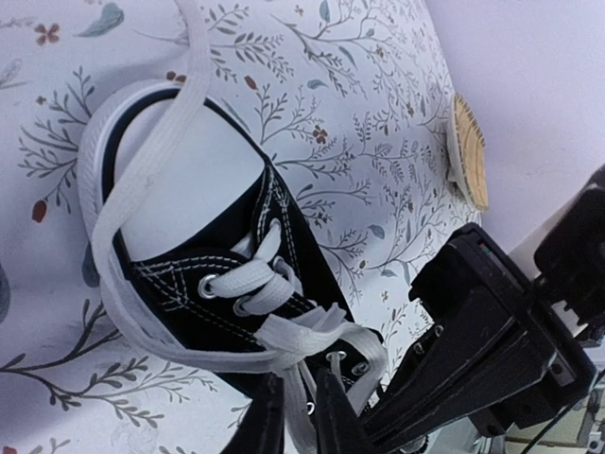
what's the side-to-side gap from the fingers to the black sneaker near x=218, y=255 left 27 mm
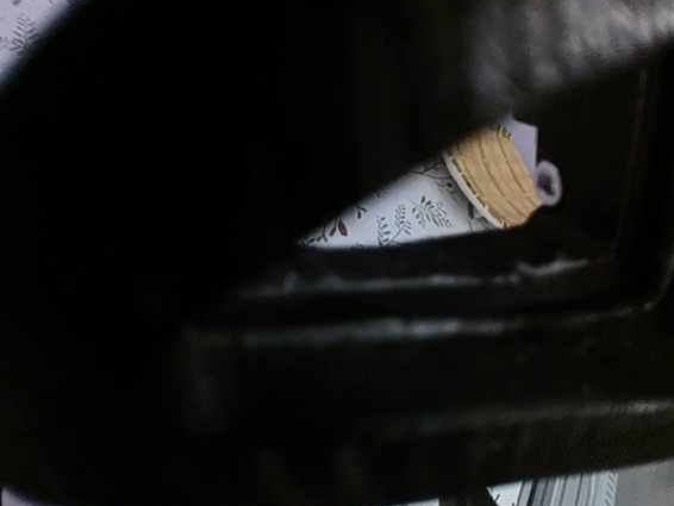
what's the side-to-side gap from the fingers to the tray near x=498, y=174 right 140 mm
